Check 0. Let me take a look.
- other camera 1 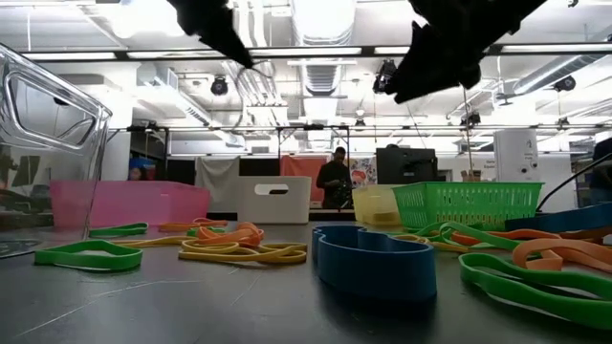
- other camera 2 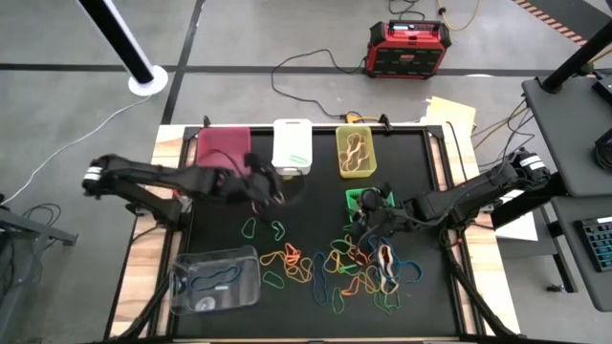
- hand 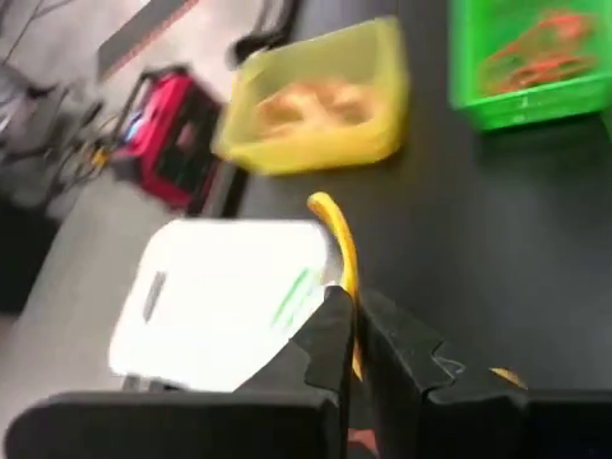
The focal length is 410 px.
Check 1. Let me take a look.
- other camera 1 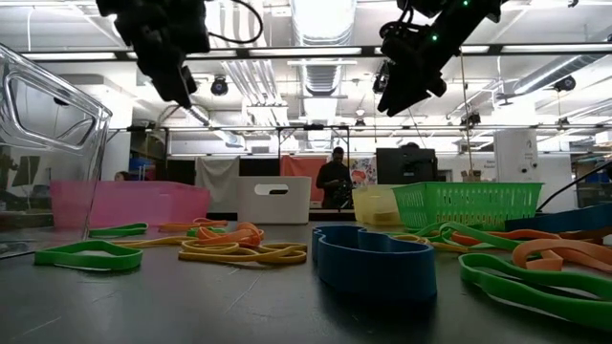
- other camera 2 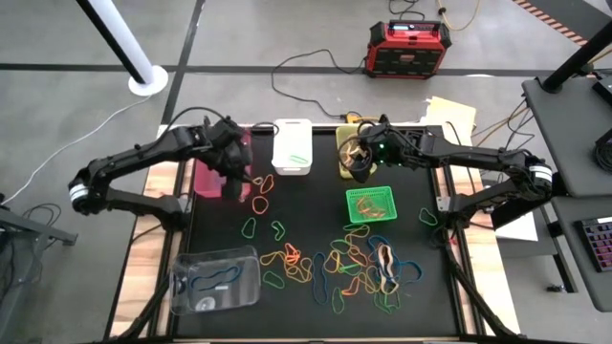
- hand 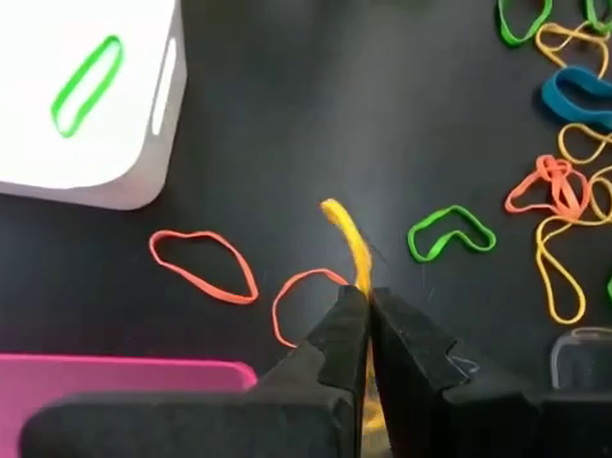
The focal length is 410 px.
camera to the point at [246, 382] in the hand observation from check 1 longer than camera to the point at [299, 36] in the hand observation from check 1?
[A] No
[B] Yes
A

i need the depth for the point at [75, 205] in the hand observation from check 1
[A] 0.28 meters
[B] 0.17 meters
A

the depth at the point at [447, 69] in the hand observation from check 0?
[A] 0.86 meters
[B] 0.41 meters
B

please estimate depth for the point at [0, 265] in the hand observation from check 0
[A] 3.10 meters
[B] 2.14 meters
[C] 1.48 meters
B

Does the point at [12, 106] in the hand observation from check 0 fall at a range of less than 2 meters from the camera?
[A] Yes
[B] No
B

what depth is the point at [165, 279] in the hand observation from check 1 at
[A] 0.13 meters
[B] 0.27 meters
B

